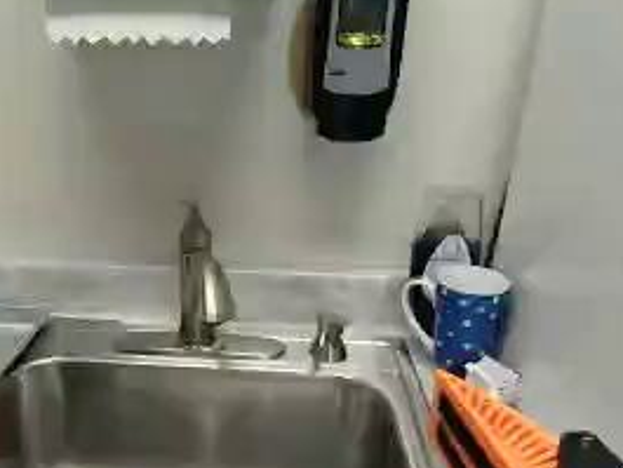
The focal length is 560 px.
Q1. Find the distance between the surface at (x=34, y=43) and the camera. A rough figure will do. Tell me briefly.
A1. Estimated at 75 centimeters.

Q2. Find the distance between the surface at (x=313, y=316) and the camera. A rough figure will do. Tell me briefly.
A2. Estimated at 90 centimeters.

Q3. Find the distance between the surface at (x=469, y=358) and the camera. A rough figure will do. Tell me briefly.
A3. Estimated at 76 centimeters.

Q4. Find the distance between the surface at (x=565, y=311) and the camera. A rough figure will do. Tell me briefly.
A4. Estimated at 63 centimeters.

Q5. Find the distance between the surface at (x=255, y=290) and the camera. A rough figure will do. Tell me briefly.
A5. Estimated at 89 centimeters.

